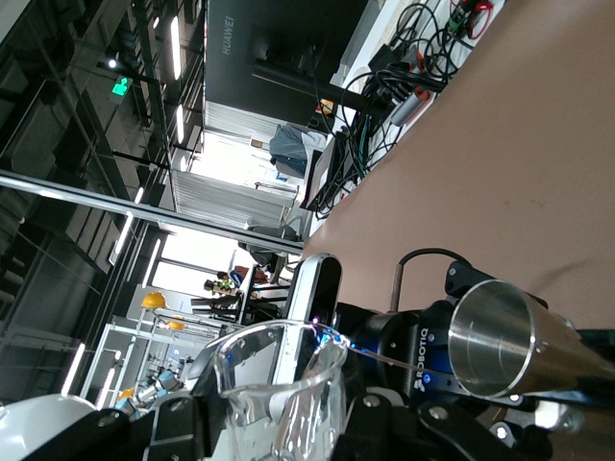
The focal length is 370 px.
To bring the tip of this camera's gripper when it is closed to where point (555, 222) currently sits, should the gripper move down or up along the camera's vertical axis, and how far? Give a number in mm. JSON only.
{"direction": "up", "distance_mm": 68}

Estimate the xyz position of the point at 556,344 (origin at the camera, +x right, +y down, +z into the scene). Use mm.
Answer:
(101, 46, 150)

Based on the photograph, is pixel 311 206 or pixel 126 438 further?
pixel 311 206

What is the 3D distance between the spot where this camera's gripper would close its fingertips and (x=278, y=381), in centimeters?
0.7

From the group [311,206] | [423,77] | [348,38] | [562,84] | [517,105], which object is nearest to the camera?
[562,84]

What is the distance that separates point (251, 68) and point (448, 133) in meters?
0.582

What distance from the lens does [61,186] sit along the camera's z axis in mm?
1214

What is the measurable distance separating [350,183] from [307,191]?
0.347 meters

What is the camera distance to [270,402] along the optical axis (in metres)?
0.128

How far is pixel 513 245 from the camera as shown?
36.9 cm

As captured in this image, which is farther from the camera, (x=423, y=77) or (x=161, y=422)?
(x=423, y=77)

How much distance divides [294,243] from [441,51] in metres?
0.871

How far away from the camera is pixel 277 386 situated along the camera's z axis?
0.419ft

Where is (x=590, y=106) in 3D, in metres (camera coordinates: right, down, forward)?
(0.245, -0.110, 0.322)

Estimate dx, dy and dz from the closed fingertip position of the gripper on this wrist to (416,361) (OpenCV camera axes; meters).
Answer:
(0.088, 0.034, 0.105)

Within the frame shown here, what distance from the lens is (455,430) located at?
9.9 centimetres

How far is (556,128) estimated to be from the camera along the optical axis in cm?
35.2

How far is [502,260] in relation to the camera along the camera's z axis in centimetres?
37.9

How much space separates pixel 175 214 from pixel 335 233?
613mm

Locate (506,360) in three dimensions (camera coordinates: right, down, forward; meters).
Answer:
(0.093, 0.061, 0.174)

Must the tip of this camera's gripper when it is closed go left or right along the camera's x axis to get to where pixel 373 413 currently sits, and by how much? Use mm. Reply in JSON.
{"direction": "right", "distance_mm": 30}

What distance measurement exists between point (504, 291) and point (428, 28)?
75.1 centimetres

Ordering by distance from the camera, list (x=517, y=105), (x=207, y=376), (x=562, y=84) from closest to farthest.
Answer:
(x=207, y=376)
(x=562, y=84)
(x=517, y=105)

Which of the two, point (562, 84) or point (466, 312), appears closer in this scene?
point (466, 312)

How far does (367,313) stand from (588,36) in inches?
12.93

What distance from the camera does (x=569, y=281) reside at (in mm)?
300

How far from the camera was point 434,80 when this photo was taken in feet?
2.031
